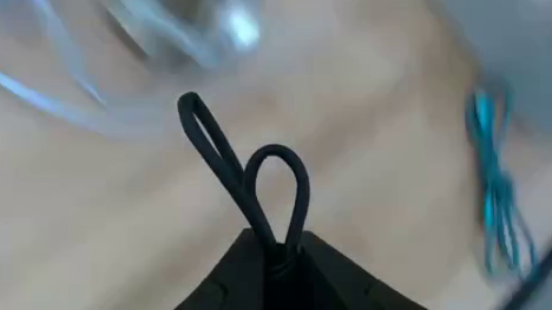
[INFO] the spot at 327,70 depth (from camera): 28 cm.
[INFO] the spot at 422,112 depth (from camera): 30 cm.
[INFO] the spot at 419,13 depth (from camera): 32 cm.
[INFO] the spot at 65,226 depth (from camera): 20 cm.
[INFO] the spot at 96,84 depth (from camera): 22 cm.
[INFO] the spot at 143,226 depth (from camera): 22 cm.
